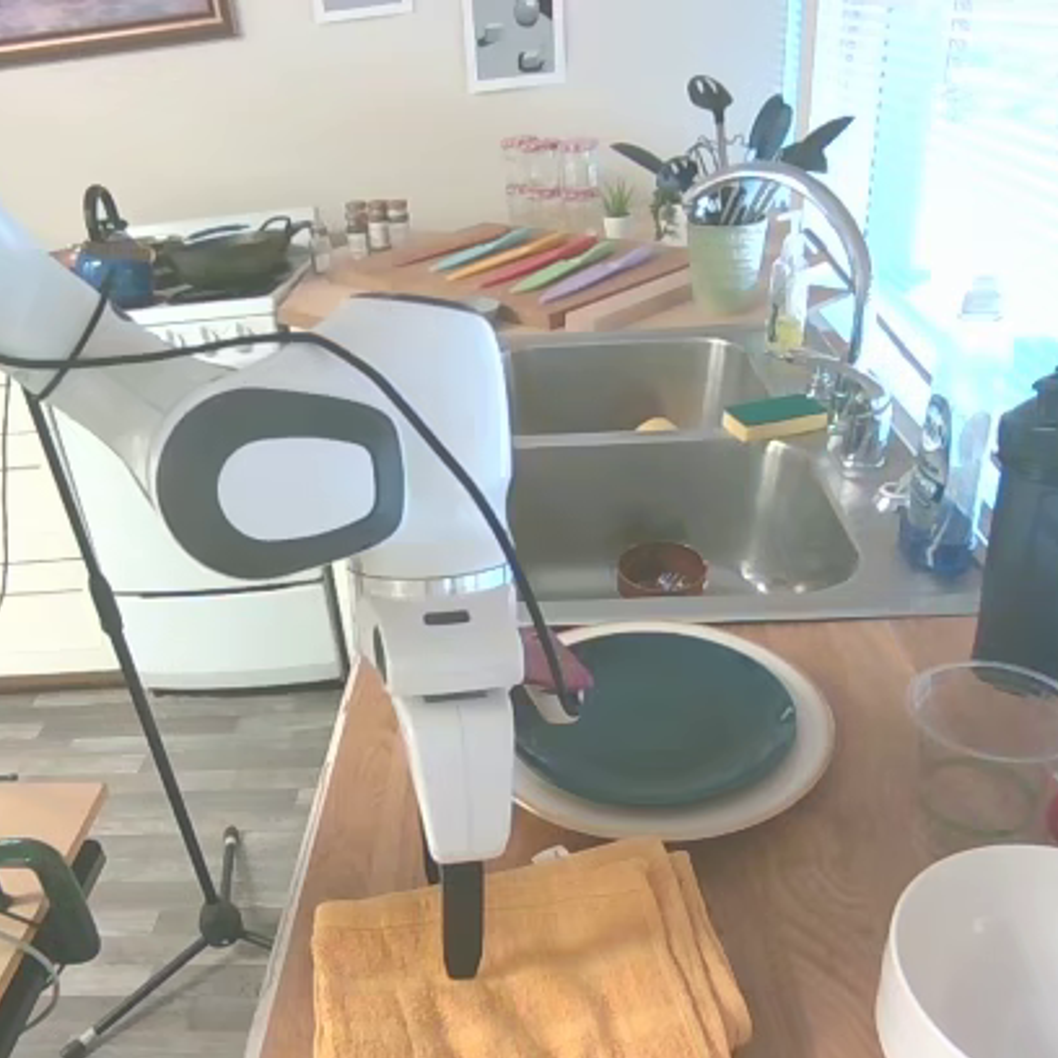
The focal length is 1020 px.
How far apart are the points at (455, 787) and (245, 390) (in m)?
0.198
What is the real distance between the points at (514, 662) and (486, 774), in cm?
5.2
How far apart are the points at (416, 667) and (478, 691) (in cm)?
3.0
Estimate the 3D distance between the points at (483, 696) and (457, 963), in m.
0.164
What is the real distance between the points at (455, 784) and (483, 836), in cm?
2.8
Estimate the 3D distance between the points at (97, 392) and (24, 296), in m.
0.056
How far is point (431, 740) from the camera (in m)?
0.453
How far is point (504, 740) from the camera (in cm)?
45.6
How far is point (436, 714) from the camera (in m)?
0.457
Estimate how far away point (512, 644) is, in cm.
46.2
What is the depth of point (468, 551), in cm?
48.8
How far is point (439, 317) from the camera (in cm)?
46.2
